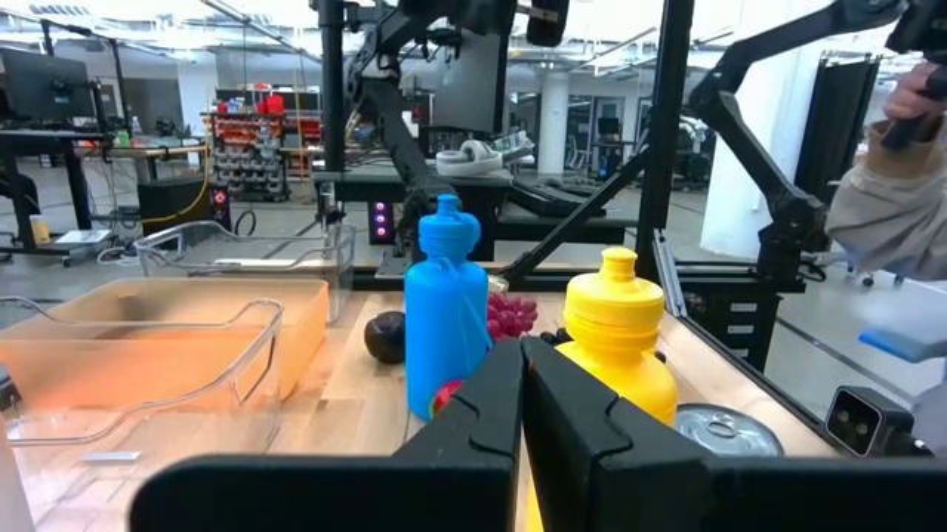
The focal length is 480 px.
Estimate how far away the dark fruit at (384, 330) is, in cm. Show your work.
True size ≈ 5.5 cm
Edges: (384, 312), (384, 362)
Size in the image = 362 - 312 = 50 px
Distance = focal length · true size / size in the image = 480 · 5.5 / 50 = 52.8 cm
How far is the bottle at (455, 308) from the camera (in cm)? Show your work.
True size ≈ 6.7 cm
Edges: (406, 308), (486, 308)
Size in the image = 486 - 406 = 80 px
Distance = focal length · true size / size in the image = 480 · 6.7 / 80 = 40.2 cm
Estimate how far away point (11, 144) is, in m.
3.64
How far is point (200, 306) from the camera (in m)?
0.59
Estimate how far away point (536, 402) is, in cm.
8.6
